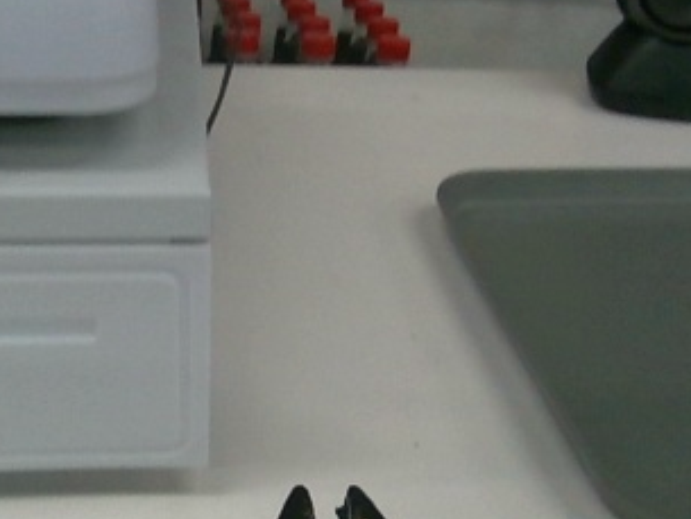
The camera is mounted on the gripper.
1. how far away is the point at 363,372 from the camera in this shot
Use cm.
36.2 cm
2. Relative to the camera, is the point at 649,132 nearer than the point at 182,375?
nope
3. Roughly how far is the point at 644,82 from the point at 118,418 in the actual scene (cm)?
49.3 cm
